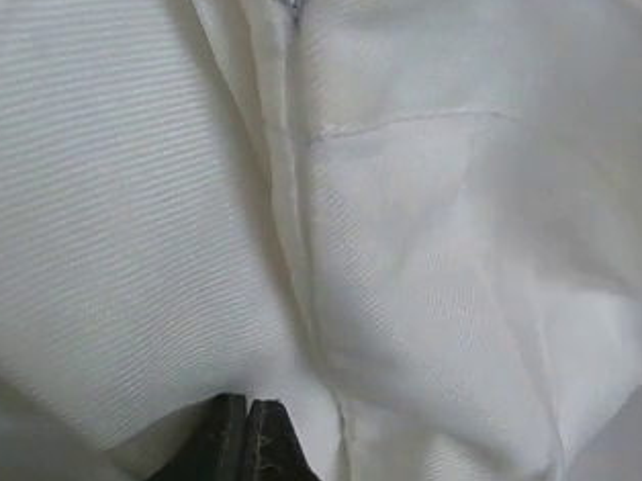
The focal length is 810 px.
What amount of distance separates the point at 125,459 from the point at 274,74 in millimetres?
68

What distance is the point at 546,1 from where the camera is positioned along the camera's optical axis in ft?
0.52

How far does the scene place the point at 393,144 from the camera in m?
0.15

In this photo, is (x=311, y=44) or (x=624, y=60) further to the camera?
(x=624, y=60)

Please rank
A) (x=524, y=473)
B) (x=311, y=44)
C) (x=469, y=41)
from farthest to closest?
(x=524, y=473)
(x=469, y=41)
(x=311, y=44)

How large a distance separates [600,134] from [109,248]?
11.1 centimetres

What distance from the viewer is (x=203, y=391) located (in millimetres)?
138

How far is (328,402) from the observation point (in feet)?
0.54

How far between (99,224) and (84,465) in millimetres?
43

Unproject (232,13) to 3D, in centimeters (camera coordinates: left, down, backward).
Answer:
(1.3, -3.3, -12.2)

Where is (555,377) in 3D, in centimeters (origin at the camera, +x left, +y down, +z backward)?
(-5.9, 3.5, -20.4)

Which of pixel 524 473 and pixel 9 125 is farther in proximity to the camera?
pixel 524 473

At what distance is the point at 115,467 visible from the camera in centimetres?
13.4

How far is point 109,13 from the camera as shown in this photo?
108 millimetres

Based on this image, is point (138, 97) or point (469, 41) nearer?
point (138, 97)

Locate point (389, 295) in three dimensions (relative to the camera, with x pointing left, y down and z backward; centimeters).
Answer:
(-1.3, 1.1, -15.2)

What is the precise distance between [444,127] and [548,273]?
0.171 ft

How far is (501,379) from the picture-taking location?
177 millimetres

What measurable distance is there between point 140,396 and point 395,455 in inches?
2.78

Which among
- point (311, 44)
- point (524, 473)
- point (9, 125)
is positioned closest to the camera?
point (9, 125)

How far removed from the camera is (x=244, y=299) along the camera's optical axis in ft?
0.46

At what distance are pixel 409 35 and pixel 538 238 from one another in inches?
2.46

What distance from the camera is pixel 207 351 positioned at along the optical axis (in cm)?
13.5
